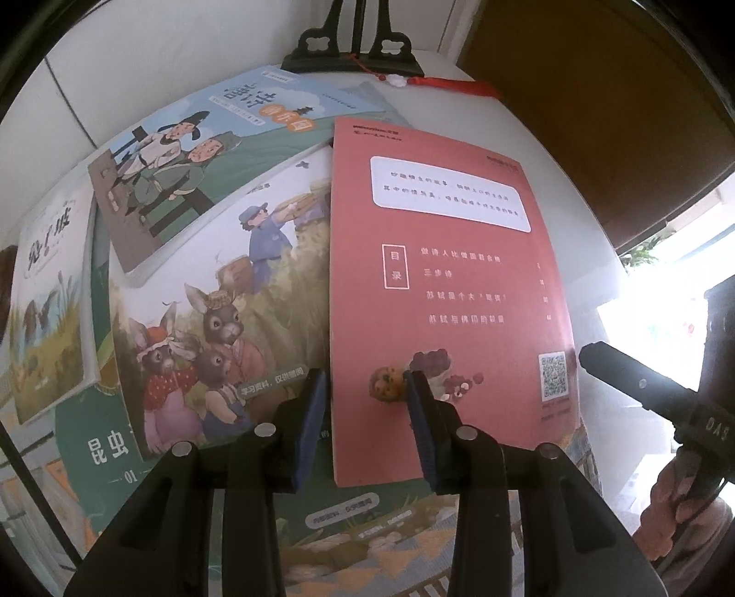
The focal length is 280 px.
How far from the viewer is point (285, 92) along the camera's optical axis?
0.624 ft

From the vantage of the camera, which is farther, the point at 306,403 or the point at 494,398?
the point at 494,398

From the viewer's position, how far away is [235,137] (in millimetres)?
157

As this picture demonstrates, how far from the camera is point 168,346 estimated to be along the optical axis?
116 mm

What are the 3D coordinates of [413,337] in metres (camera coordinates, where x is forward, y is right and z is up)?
(0.133, 0.023, -0.015)

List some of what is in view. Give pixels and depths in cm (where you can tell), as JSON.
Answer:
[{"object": "black stand", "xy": [354, 51]}, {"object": "green book", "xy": [97, 455]}, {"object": "red book", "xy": [441, 294], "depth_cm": 14.2}, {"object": "rabbit book", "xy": [221, 322], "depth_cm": 12.6}, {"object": "brown panel", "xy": [597, 101]}]

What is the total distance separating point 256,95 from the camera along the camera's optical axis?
184 millimetres

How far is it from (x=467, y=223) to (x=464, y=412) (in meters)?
0.11

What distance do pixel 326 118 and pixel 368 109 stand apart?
0.161 ft

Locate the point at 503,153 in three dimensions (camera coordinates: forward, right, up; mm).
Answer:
(212, 130, 142)

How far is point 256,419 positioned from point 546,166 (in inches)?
12.81

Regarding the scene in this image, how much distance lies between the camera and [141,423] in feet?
0.33

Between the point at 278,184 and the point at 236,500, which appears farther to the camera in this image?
the point at 278,184

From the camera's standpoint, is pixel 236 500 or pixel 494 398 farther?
pixel 494 398

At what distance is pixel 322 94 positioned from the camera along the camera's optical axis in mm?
197

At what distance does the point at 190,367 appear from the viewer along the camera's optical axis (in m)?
0.12

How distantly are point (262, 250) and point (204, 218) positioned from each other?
4.0cm

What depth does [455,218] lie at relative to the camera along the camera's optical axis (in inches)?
6.30
